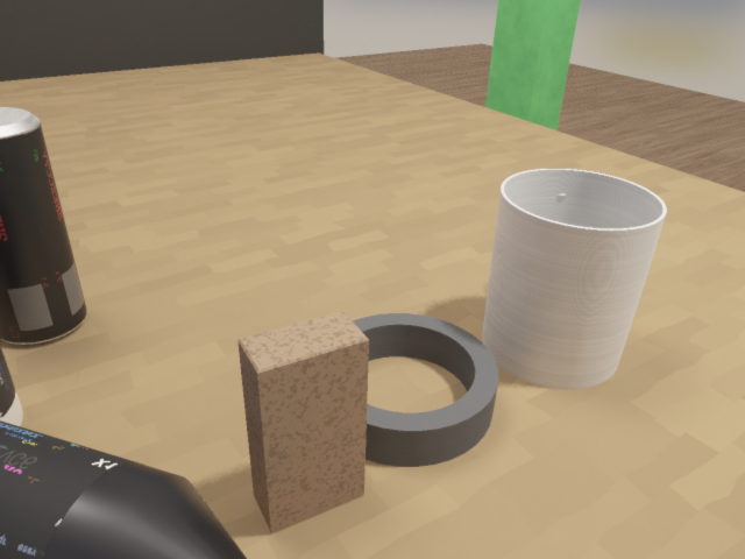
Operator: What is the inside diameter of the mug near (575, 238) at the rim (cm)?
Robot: 8.5
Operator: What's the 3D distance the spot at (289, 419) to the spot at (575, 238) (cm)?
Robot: 16.8
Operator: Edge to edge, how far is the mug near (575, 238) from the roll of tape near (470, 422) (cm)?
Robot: 1.7
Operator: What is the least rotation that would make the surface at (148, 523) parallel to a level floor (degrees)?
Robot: 30
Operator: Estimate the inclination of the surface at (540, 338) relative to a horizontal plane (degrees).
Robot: 89
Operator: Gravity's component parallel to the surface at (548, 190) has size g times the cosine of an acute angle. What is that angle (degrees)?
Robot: 0
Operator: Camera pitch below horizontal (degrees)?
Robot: 30
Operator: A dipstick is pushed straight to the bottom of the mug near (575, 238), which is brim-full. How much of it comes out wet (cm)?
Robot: 9.7
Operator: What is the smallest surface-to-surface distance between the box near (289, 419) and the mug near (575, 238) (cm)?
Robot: 11.9
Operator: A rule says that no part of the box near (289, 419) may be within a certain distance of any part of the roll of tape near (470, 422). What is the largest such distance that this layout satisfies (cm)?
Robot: 0.7
